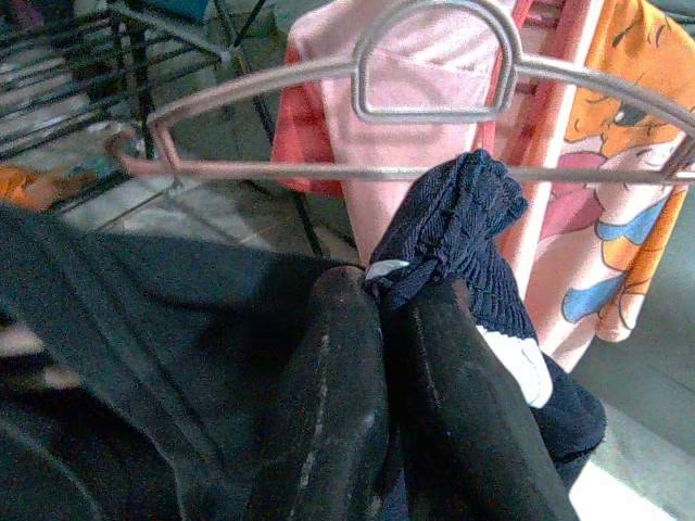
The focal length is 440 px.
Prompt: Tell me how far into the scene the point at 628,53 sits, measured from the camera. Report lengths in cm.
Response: about 34.9 cm

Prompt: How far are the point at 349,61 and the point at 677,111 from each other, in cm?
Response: about 27.6 cm

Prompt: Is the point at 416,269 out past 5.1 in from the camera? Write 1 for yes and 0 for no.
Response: 0

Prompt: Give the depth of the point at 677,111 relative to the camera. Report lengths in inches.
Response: about 14.4 in

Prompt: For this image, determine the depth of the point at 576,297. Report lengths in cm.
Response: about 52.8 cm

